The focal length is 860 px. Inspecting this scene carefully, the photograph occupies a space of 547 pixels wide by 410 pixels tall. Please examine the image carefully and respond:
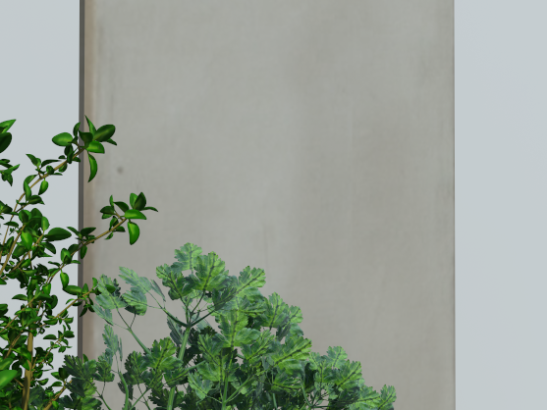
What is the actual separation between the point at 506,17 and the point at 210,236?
2.45 feet

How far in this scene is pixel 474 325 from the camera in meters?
1.70

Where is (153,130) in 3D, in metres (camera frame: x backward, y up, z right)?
(-1.28, 0.11, -0.17)

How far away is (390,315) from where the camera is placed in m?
1.50

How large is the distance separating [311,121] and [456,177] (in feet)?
1.28

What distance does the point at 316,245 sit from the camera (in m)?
1.42

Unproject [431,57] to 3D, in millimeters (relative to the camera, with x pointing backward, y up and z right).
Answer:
(-1470, 252, 273)

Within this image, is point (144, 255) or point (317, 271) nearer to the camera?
point (144, 255)

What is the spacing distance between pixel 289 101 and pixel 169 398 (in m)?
1.01

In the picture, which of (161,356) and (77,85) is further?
(77,85)

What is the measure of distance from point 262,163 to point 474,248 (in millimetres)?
537

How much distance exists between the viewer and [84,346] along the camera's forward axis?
4.23ft

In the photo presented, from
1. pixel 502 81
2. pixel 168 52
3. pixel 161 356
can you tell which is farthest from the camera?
pixel 502 81

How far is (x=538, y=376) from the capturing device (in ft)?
5.88

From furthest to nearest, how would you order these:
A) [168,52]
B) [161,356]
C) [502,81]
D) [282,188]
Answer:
[502,81] → [282,188] → [168,52] → [161,356]

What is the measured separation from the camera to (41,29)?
1.28 m

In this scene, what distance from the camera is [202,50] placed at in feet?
4.24

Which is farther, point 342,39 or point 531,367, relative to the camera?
point 531,367

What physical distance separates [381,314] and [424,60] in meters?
0.43

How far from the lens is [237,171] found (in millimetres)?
1346

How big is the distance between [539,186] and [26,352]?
152 centimetres

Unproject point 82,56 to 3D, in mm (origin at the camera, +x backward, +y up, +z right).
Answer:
(-1229, 208, -267)

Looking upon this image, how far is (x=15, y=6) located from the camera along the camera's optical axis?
1.26 metres
